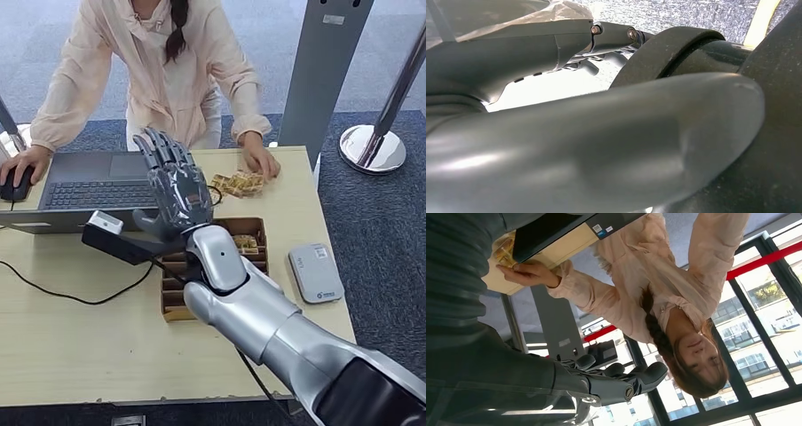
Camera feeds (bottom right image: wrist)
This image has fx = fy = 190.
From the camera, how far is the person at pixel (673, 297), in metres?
In this image, the depth of the person at pixel (673, 297) is roughly 0.69 meters.

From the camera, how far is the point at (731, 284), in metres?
In this image, the depth of the point at (731, 284) is roughly 3.13 meters.

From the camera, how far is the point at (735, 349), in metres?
In this image, the depth of the point at (735, 349) is roughly 2.92 meters.

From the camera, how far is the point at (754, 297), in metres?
In this image, the depth of the point at (754, 297) is roughly 2.94 meters.

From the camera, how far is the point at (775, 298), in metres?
In this image, the depth of the point at (775, 298) is roughly 2.81 meters.

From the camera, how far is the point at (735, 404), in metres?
In this image, the depth of the point at (735, 404) is roughly 2.74 meters.

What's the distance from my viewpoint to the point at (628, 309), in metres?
Along the camera's viewing axis, the point at (628, 309) is 0.73 meters out.

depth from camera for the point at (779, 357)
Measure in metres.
From the viewpoint of this photo, the point at (779, 357) is 2.65 meters away.

